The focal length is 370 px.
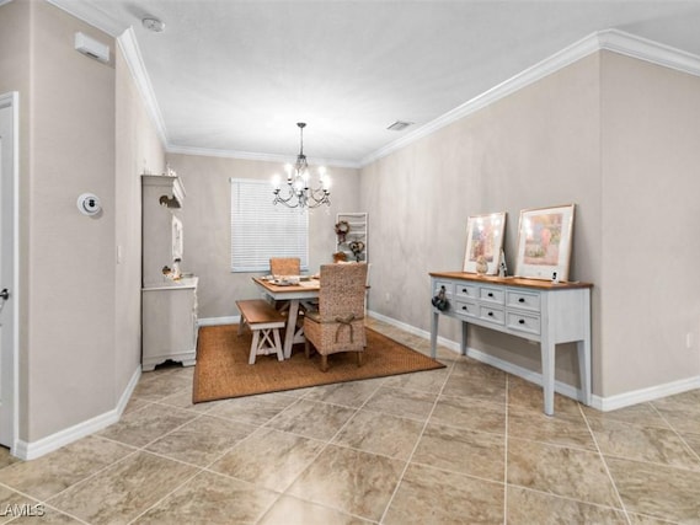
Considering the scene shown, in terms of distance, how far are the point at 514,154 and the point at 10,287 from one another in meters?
3.92

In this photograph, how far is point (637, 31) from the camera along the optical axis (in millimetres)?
2669

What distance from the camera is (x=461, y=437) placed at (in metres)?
2.39

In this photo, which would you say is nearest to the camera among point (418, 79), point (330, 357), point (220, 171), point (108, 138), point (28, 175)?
point (28, 175)

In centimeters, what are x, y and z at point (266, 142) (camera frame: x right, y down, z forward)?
(-121, -175, 545)

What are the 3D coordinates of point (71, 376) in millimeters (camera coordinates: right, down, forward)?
(-1740, 717, 2361)

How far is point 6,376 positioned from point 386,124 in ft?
14.0

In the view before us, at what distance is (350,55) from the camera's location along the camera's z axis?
3.01 metres

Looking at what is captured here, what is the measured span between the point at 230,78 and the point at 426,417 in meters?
3.32

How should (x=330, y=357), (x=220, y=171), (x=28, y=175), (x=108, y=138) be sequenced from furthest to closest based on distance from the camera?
(x=220, y=171), (x=330, y=357), (x=108, y=138), (x=28, y=175)

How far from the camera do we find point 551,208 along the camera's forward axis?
3.10 m

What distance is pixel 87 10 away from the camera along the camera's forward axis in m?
2.35

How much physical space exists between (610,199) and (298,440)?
280 centimetres

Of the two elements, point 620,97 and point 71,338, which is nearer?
point 71,338

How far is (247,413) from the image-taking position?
2.76 m

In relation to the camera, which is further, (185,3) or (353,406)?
(353,406)

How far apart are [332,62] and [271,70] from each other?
57 centimetres

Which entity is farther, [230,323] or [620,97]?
[230,323]

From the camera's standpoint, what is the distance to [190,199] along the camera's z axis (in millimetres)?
5752

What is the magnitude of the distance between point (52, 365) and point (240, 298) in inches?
151

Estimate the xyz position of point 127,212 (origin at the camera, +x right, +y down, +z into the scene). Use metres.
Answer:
(-1.79, -0.41, 3.03)

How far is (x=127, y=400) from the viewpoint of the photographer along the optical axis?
296cm

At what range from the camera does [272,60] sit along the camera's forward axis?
3.10 m
